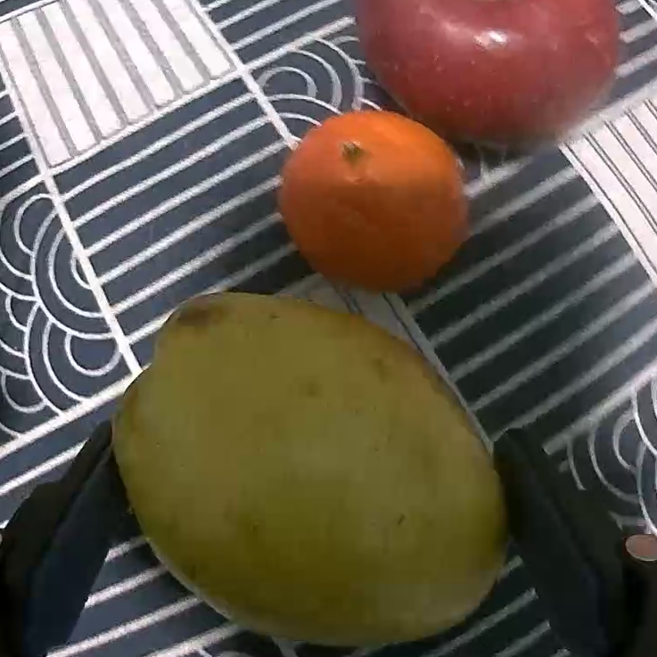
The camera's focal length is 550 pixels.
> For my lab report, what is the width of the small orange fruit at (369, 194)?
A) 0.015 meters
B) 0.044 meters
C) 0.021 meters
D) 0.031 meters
B
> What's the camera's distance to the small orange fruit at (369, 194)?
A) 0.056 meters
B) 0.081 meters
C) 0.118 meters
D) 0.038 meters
C
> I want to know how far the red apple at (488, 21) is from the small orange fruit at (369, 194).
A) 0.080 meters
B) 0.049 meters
B
